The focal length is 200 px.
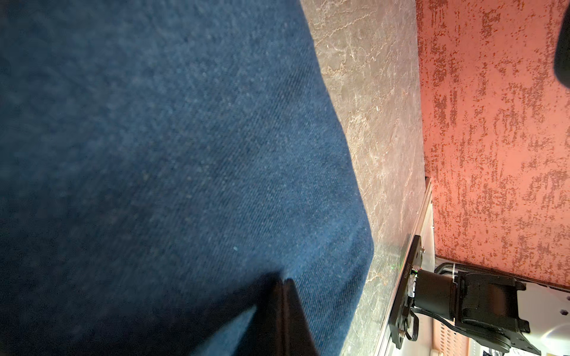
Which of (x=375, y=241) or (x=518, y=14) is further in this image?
(x=518, y=14)

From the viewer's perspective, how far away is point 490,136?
45.0 cm

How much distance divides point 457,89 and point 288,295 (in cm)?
58.4

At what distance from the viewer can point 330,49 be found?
172 millimetres

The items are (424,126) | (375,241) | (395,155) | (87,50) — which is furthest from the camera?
(424,126)

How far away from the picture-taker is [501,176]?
469 mm

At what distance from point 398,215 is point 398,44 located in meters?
0.257

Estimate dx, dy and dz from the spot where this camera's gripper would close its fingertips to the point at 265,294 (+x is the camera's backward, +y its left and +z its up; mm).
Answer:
(-11, 8, -7)

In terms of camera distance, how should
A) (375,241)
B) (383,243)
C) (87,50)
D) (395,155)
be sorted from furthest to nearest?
(395,155) → (383,243) → (375,241) → (87,50)

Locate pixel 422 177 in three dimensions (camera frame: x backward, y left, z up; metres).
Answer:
(-0.487, -0.341, -0.002)

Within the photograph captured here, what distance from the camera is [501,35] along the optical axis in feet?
1.243

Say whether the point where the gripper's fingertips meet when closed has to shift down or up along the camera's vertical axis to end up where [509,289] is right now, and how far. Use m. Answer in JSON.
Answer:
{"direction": "down", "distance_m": 0.091}

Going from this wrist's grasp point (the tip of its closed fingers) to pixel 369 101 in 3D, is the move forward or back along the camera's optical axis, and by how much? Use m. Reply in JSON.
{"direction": "forward", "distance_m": 0.143}

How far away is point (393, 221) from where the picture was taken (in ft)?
1.048

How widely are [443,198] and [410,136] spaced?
311 millimetres

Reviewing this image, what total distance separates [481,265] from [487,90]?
0.473 m

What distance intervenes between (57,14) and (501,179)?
71.2 cm

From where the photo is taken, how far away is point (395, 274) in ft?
1.106

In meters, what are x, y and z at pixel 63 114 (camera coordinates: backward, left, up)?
(-0.049, 0.054, 0.014)

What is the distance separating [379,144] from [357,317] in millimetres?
198

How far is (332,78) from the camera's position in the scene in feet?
0.573

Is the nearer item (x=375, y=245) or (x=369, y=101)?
(x=369, y=101)

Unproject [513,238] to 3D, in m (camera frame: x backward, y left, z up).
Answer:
(-0.509, -0.588, -0.147)

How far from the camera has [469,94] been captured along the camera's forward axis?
1.449 feet

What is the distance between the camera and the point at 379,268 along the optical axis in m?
0.278

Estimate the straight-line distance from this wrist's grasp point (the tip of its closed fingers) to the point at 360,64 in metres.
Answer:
0.221
